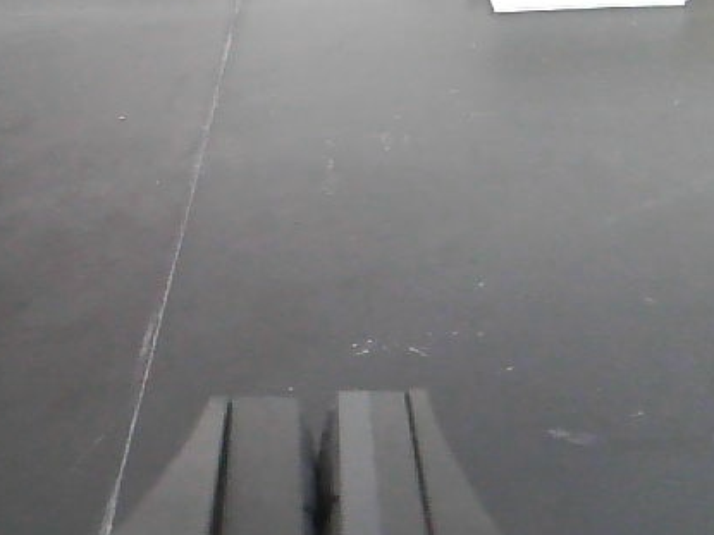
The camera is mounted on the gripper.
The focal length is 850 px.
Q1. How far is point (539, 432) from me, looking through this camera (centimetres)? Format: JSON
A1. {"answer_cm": 29.7}

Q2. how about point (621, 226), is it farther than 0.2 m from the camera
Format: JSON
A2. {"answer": true}

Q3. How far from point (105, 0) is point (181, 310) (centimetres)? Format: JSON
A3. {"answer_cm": 37.1}

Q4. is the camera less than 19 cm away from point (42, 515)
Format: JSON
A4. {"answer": false}

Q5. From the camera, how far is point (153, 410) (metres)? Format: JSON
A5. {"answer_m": 0.307}

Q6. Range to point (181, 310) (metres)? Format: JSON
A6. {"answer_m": 0.349}

